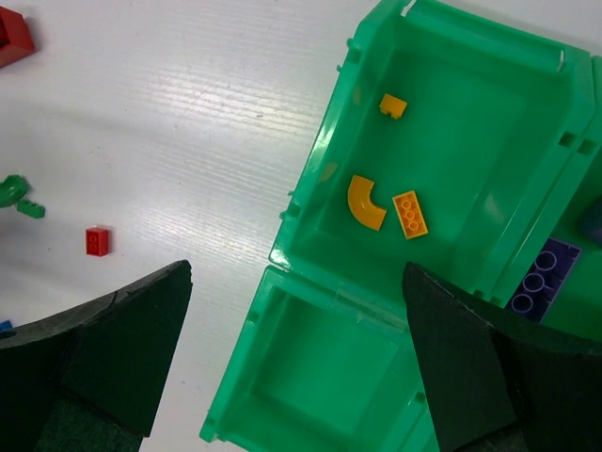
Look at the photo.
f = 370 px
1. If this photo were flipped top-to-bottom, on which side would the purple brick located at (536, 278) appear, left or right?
Right
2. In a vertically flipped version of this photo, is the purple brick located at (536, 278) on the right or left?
Right
